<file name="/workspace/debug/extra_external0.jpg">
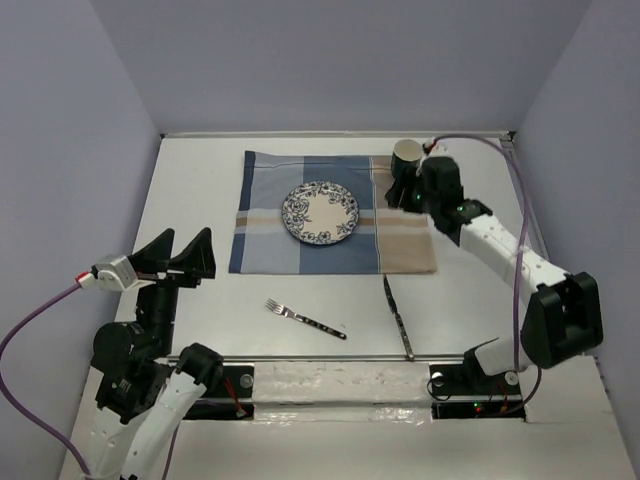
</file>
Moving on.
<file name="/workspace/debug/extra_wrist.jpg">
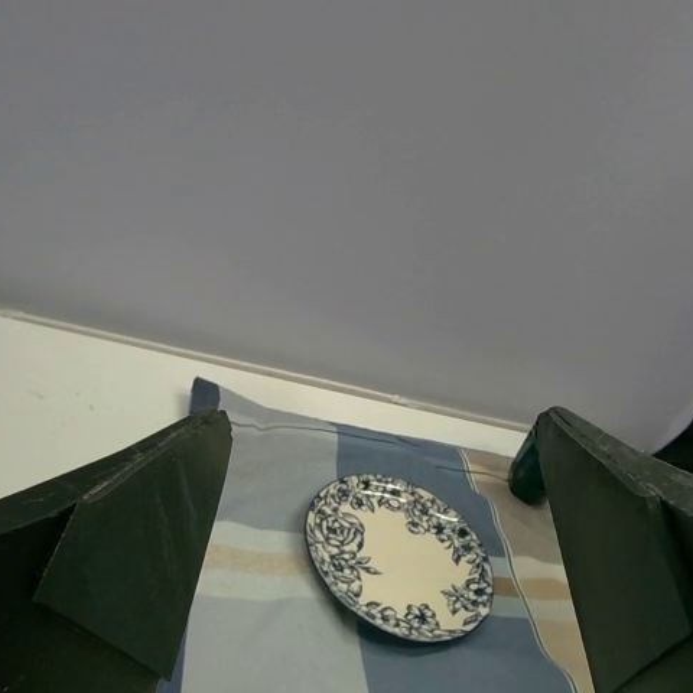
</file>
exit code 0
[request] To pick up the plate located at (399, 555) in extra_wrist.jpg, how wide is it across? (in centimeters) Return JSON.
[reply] {"answer_cm": 21.4}
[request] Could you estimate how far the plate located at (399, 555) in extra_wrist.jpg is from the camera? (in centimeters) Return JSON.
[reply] {"answer_cm": 60.7}
